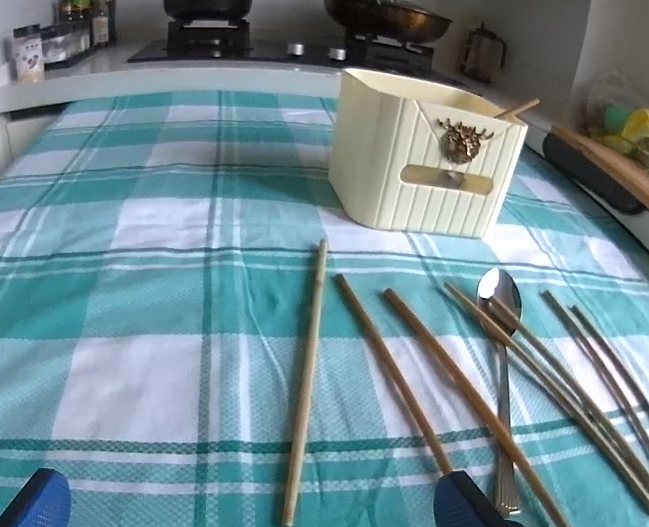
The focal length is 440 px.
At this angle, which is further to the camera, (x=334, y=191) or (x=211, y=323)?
(x=334, y=191)

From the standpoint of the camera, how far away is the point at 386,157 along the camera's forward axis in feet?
1.190

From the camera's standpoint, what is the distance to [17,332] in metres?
0.227

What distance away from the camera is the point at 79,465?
0.546 feet

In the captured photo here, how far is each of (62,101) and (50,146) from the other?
9.11 inches

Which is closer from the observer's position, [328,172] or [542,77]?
[328,172]

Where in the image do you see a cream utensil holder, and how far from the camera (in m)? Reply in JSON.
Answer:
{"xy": [423, 154], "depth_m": 0.365}

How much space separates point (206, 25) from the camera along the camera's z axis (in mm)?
906

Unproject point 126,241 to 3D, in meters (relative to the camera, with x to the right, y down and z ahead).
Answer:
(-0.156, -0.022, 0.325)

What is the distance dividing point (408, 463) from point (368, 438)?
0.084 feet

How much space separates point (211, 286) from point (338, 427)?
0.134 meters

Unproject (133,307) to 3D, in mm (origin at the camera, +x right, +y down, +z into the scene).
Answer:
(-123, 26, 263)

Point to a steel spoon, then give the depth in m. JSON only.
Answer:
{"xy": [503, 393], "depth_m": 0.255}

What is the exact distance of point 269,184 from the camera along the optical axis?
1.448 ft

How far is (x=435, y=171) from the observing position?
37.7cm

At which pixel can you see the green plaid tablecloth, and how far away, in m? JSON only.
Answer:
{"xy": [126, 320], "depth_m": 0.253}

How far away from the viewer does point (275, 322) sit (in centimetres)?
27.6

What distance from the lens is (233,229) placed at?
35.9cm

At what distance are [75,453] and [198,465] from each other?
0.207ft

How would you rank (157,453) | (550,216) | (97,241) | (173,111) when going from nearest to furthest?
1. (157,453)
2. (97,241)
3. (550,216)
4. (173,111)
